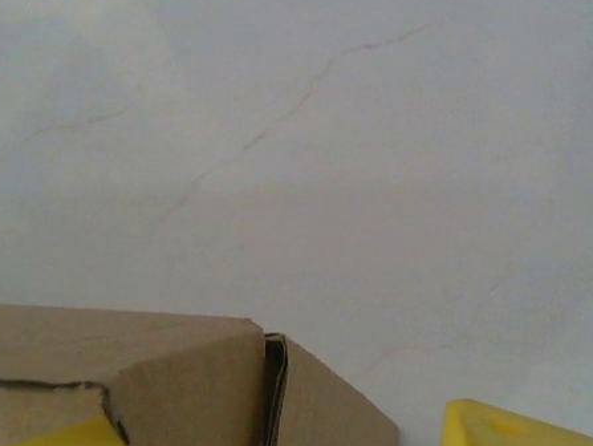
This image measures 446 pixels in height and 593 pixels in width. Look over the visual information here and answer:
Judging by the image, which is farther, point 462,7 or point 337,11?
point 337,11

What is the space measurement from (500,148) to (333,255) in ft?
0.367

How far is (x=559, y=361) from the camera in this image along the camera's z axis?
9.03 inches

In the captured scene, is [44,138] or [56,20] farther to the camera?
[56,20]

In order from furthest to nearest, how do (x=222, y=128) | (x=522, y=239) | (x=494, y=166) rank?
(x=222, y=128), (x=494, y=166), (x=522, y=239)

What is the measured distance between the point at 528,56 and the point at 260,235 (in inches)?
7.72

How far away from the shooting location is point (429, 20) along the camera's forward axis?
35.2 centimetres

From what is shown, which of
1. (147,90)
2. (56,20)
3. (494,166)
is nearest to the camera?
(494,166)

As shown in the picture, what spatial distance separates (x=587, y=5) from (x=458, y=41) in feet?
0.265

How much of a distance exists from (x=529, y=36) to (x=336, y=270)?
19.2 centimetres

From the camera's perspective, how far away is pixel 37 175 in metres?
0.389

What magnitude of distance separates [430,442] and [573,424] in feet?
0.202

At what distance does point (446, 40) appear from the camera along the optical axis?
0.339m

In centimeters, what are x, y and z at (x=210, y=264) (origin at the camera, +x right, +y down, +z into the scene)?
(-5.0, 2.5, 30.9)

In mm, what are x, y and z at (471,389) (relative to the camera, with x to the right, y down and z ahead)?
(81, 77, 235)

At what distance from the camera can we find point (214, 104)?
37.2cm

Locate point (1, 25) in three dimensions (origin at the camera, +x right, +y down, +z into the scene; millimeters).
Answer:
(-279, -187, 506)

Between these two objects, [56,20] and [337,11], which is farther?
[56,20]

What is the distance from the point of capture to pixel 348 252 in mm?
286

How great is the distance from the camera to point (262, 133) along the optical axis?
34.6cm

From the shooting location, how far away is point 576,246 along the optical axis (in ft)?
0.826

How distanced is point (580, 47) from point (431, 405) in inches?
9.02

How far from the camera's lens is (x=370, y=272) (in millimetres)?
277
